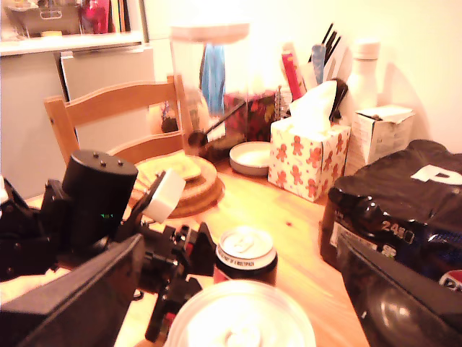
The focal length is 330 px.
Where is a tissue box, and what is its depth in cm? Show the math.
Location: (307, 163)
Edges: (270, 155), (344, 165)
Apparent size = √((344 − 270)² + (165 − 155)²) = 75 px
Real size ≈ 13.8 cm
Depth = focal length × real size ÷ apparent size = 330 × 13.8 ÷ 75 = 60.7 cm
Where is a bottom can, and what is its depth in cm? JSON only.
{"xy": [240, 312], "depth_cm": 12.8}
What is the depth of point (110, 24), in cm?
161.4
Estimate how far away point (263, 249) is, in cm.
31.7
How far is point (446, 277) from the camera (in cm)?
33.1
